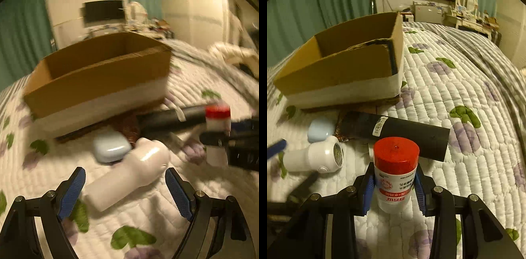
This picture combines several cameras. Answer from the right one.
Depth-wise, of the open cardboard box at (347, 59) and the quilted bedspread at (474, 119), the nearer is the open cardboard box.
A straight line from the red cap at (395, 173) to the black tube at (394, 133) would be 0.064 m long.
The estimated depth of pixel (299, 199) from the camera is 0.078 m.
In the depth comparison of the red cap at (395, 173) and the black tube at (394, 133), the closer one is the red cap.
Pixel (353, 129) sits 0.157 m from the camera.
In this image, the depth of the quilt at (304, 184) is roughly 0.094 m.
